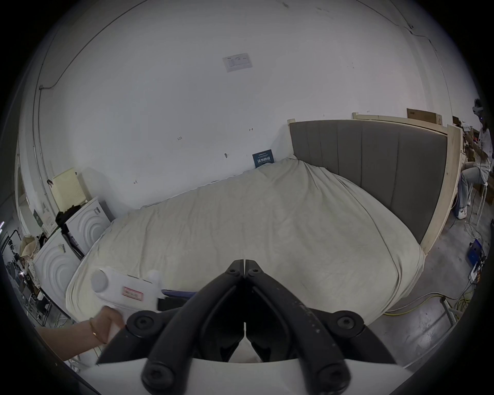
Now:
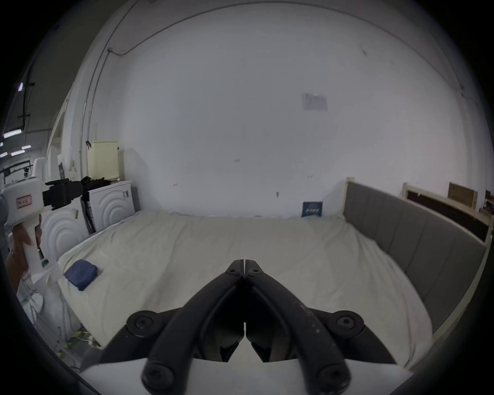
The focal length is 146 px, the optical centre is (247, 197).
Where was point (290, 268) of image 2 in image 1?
[242, 211]
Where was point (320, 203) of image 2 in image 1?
[269, 151]
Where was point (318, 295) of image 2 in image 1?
[269, 226]
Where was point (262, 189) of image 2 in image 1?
[210, 156]
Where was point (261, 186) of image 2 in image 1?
[209, 152]
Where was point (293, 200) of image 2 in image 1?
[242, 155]
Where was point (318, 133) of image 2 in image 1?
[248, 88]
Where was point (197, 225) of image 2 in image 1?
[163, 208]
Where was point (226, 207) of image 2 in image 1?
[184, 184]
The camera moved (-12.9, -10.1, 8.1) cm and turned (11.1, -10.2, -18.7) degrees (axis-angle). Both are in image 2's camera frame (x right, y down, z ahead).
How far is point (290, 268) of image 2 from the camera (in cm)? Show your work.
Match in image 1: (242, 211)
Lens distortion: too large to triangulate
Estimated depth ≈ 55.1 cm
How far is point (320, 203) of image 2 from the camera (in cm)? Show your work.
Match in image 1: (269, 151)
Lens distortion: too large to triangulate
Estimated depth ≈ 114.7 cm
